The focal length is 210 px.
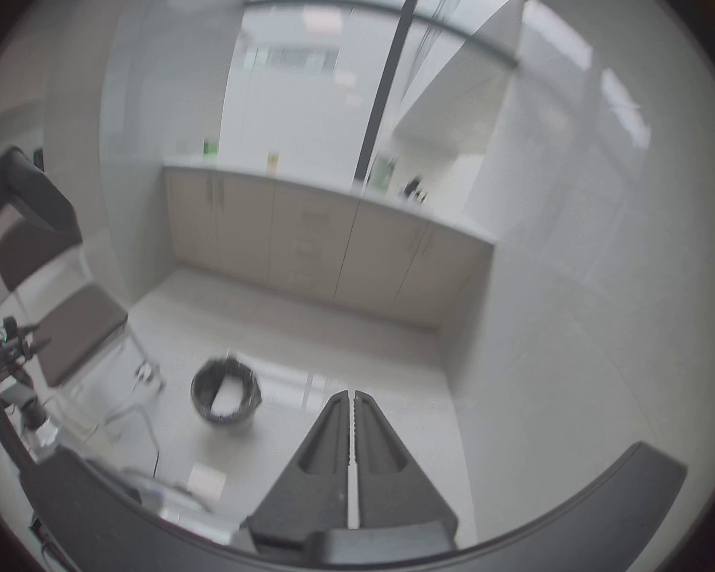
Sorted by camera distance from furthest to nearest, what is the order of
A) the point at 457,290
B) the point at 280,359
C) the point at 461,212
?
1. the point at 461,212
2. the point at 457,290
3. the point at 280,359

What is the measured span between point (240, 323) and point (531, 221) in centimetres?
162.9

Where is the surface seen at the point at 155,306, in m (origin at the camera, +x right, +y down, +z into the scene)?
(-1.269, 0.130, 0.972)

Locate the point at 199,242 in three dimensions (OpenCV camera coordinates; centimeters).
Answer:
(-105.3, -29.4, 115.9)

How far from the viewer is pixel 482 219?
119.2 cm

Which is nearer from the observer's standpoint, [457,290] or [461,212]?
[457,290]

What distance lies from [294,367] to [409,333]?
845 mm

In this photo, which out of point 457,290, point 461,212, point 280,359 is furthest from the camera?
point 461,212

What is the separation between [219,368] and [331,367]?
0.58 metres

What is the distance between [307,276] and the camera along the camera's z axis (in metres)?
1.26

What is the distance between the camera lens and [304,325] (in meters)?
1.27

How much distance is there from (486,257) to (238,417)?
1.39 metres

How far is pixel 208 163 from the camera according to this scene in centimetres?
90.3

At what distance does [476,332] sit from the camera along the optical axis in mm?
1052

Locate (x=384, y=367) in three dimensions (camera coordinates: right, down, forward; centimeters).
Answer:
(16.1, 47.5, 116.9)

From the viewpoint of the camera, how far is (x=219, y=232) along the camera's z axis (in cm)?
112.1

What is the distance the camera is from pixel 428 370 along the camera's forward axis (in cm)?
123.5

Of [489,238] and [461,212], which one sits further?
[461,212]

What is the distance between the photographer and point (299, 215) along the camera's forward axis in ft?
3.44

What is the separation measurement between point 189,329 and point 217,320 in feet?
0.58

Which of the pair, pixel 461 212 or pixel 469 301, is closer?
pixel 469 301

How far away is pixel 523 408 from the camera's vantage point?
609 millimetres

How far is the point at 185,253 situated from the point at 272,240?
743mm
